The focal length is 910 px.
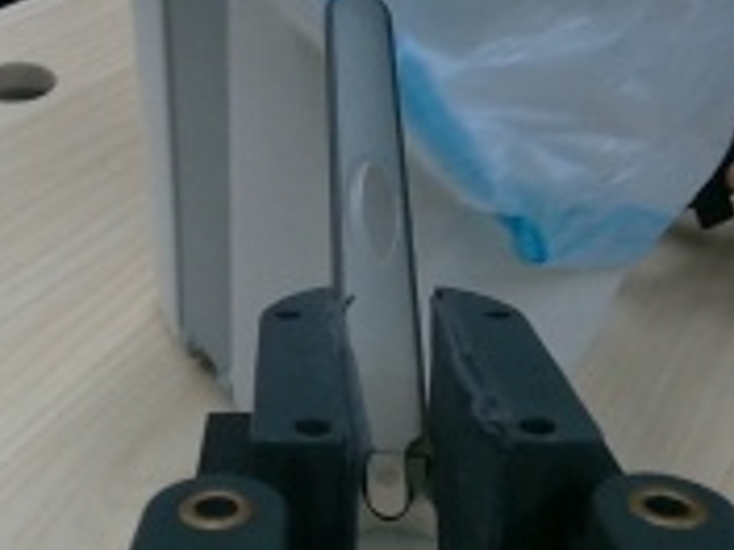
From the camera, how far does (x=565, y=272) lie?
0.310 m

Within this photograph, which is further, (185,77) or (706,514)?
(185,77)

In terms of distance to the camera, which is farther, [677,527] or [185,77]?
[185,77]

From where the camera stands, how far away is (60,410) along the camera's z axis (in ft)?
1.161

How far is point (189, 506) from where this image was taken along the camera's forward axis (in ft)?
0.230

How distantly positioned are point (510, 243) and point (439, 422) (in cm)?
16.3

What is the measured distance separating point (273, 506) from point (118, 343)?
0.331 meters

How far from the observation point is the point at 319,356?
0.298 ft

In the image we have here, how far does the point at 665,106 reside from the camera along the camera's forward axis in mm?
250

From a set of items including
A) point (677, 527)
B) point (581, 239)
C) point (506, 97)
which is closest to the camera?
point (677, 527)

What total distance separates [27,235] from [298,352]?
1.228ft

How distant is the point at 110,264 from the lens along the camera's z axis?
0.423 metres

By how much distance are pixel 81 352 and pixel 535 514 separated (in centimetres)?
33.0

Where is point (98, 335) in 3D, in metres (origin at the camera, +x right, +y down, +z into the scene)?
(-0.118, 0.026, 0.388)

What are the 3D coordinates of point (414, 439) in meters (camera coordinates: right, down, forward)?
(0.005, 0.018, 0.100)

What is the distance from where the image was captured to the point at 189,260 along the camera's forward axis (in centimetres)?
33.7

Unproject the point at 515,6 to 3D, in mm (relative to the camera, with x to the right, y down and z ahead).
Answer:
(34, -62, 213)

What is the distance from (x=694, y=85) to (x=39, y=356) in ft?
0.890

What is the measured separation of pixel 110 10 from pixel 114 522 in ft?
1.350

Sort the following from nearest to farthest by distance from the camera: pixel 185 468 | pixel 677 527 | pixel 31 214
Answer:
1. pixel 677 527
2. pixel 185 468
3. pixel 31 214

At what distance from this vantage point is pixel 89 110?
521mm

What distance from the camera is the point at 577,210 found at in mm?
256

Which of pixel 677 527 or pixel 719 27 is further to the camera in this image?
pixel 719 27
